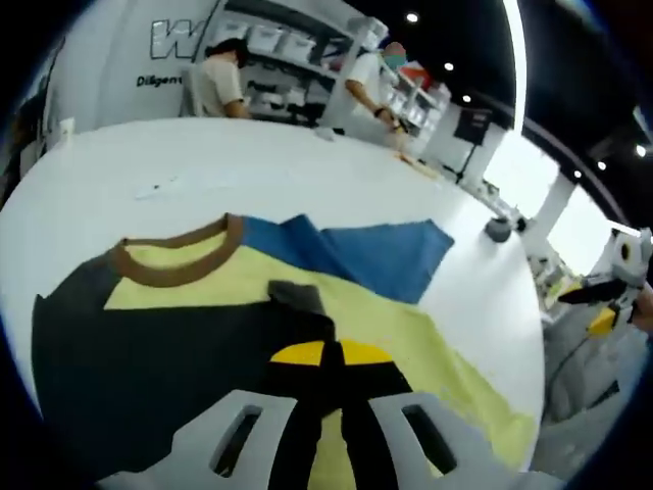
less depth (the point at (472,362) vs the point at (277,137)):
point at (472,362)
the point at (400,339)–the point at (472,120) distance (centimeters):
233.5
point-to-point distance the point at (277,137)–the point at (301,159) (centimeters):
17.3
the point at (301,159) camera range (centimeters):
42.7
